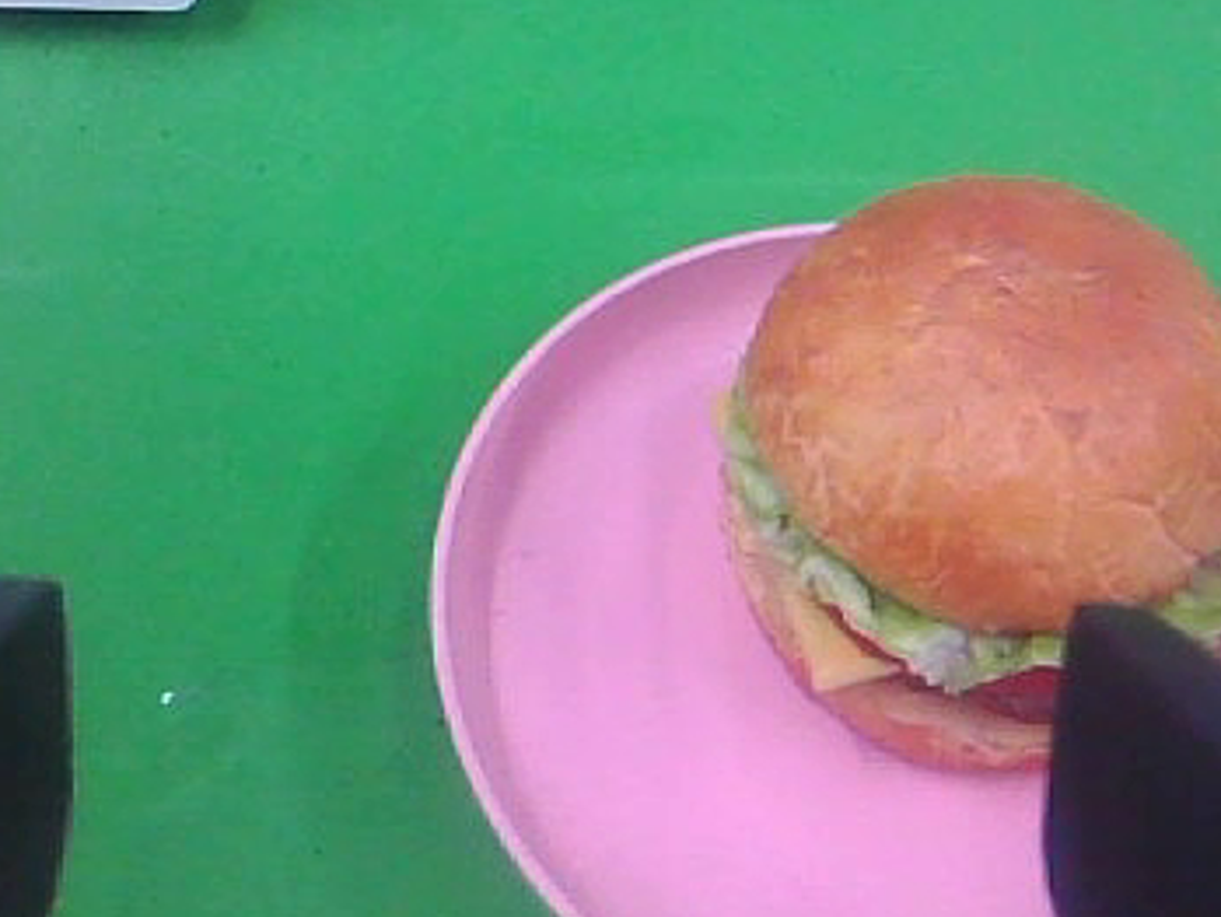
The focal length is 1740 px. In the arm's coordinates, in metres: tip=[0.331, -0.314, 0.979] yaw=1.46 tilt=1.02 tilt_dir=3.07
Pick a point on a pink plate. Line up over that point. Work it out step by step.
Pink plate: pixel (613, 708)
Going straight down, the gripper lands: below the picture
Error right in the picture ≈ -0.003 m
Error up in the picture ≈ 0.097 m
Picture right, in the arm's axes = (cos(yaw), sin(yaw)) = (cos(1.46), sin(1.46)) = (0.111, 0.994)
Picture up, in the arm's axes = (-sin(yaw), cos(yaw)) = (-0.994, 0.111)
Move = error right * picture right + error up * picture up = -0.003 * (0.111, 0.994) + 0.097 * (-0.994, 0.111) = (-0.097, 0.008) m
Goal = tip + move = (0.331, -0.314) + (-0.097, 0.008) = (0.234, -0.306) m
Length of the move = sqrt((-0.097)^2 + 0.008^2) = 0.097 m
Lined up before moving (within 0.02 m)? 0.097 >= 0.02, so no
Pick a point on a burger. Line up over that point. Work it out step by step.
Burger: pixel (998, 407)
Going straight down, the gripper lands: below the picture
Error right in the picture ≈ 0.067 m
Error up in the picture ≈ 0.114 m
Picture right, in the arm's axes = (cos(yaw), sin(yaw)) = (cos(1.46), sin(1.46)) = (0.111, 0.994)
Picture up, in the arm's axes = (-sin(yaw), cos(yaw)) = (-0.994, 0.111)
Move = error right * picture right + error up * picture up = 0.067 * (0.111, 0.994) + 0.114 * (-0.994, 0.111) = (-0.106, 0.079) m
Goal = tip + move = (0.331, -0.314) + (-0.106, 0.079) = (0.225, -0.235) m
Length of the move = sqrt((-0.106)^2 + 0.079^2) = 0.132 m
Lined up before moving (within 0.02 m)? 0.132 >= 0.02, so no
